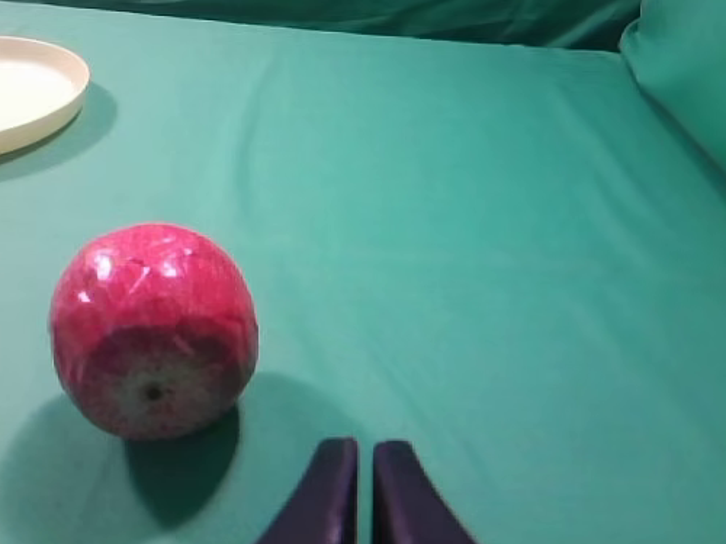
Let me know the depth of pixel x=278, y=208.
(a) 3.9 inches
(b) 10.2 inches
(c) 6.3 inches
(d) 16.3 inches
d
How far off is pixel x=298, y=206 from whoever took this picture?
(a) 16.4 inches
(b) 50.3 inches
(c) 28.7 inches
a
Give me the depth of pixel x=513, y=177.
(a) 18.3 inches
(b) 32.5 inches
a
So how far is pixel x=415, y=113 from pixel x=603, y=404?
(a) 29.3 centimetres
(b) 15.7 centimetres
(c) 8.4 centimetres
a
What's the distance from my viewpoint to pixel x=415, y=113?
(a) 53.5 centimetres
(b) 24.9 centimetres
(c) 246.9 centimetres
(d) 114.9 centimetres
a
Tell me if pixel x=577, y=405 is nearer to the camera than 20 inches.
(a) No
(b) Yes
b
